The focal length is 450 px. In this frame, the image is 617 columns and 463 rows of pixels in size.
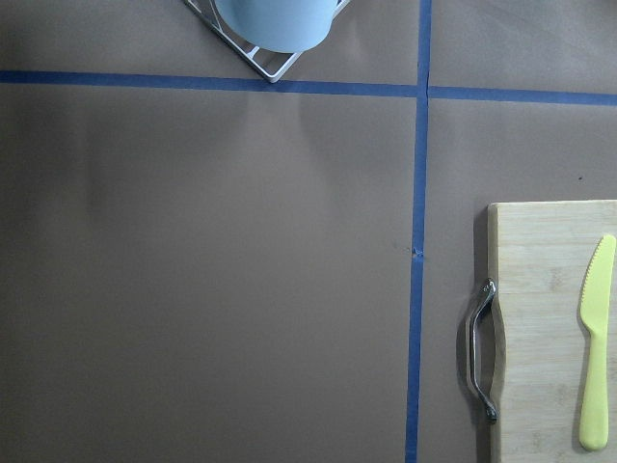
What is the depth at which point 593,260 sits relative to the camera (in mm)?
362

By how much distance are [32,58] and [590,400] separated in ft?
1.724

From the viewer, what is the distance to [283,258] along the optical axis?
36.4 centimetres

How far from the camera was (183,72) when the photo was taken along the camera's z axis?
1.176 feet

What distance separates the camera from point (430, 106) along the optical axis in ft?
1.207

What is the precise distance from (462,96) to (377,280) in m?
0.166

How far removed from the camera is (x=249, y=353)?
1.194 feet

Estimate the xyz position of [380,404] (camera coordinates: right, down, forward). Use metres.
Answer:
(0.059, 0.140, 0.369)

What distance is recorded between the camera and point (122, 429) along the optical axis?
35.9 cm

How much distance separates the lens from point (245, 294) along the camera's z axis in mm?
363

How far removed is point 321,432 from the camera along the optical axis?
0.368 meters

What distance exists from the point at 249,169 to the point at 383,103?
122 millimetres

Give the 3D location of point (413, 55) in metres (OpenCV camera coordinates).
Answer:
(0.085, -0.146, 0.367)

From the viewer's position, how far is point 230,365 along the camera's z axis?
0.363 meters

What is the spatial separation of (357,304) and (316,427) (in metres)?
0.106

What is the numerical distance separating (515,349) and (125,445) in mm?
324

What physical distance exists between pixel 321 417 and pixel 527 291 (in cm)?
19.6

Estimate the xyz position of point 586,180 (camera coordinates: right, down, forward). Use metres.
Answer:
(0.232, -0.045, 0.375)
